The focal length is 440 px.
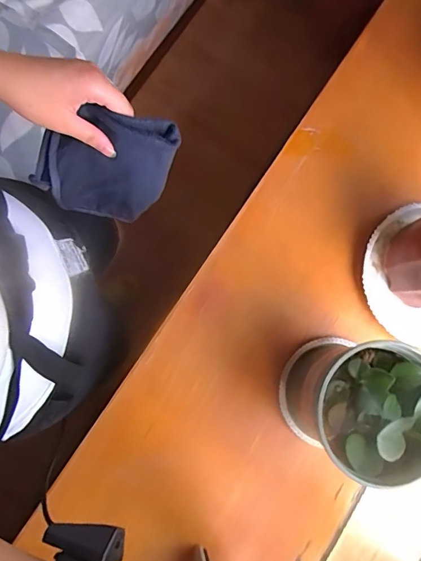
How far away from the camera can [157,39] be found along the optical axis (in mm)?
1267

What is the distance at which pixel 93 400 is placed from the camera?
798 mm

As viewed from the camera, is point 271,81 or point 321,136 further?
point 271,81

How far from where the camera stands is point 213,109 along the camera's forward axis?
1522 mm

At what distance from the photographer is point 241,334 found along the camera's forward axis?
65.0 centimetres

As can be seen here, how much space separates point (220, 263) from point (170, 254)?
2.239ft

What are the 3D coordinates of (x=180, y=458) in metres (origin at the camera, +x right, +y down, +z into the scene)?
(-0.042, 0.249, 0.619)

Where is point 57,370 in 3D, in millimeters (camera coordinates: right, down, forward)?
(-160, 94, 462)

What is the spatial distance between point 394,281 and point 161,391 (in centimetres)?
38.3

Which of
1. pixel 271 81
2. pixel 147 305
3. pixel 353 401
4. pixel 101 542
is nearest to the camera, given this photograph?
pixel 101 542

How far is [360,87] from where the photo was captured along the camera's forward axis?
0.71 m

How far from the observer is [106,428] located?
61.9 centimetres

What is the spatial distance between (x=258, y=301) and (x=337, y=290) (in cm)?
12.0

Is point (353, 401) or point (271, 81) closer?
point (353, 401)

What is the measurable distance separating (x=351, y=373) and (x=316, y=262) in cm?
19.6

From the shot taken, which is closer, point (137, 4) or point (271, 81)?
point (137, 4)

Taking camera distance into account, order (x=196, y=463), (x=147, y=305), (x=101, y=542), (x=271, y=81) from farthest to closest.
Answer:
(x=271, y=81)
(x=147, y=305)
(x=196, y=463)
(x=101, y=542)

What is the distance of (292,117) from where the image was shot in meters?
1.48

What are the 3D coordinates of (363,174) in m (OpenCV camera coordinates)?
(0.232, -0.161, 0.669)

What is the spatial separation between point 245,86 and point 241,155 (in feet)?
0.78

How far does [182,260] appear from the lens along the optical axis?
1.34 m

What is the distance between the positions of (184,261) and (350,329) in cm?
76.2

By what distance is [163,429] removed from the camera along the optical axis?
2.059 feet
